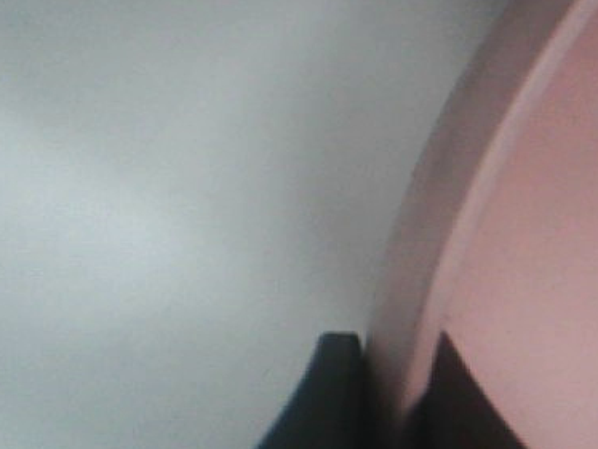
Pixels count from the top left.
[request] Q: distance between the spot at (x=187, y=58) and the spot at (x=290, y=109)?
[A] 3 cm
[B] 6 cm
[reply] A
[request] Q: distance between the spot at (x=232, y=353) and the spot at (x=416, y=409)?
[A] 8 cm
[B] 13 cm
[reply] B
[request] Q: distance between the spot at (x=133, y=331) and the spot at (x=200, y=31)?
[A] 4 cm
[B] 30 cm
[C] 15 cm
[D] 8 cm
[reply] D
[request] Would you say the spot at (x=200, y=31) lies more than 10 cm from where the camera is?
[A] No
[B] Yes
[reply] B
